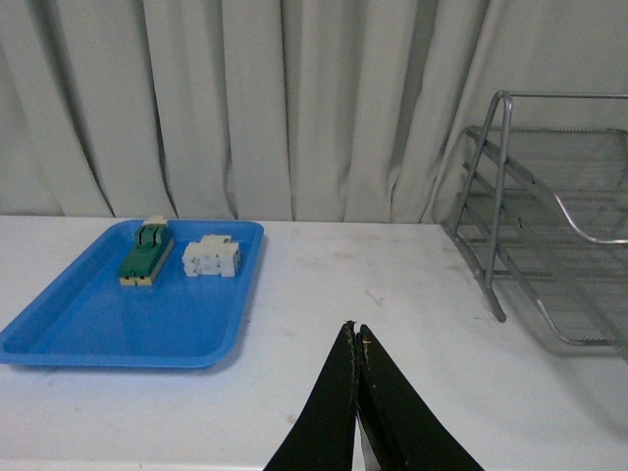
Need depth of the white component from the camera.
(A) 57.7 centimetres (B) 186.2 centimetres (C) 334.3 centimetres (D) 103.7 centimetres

A

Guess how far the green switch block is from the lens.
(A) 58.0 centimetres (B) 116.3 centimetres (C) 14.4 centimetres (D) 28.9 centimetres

A

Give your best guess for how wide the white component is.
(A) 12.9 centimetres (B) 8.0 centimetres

B

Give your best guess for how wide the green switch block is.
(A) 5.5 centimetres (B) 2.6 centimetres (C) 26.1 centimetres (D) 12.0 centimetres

A

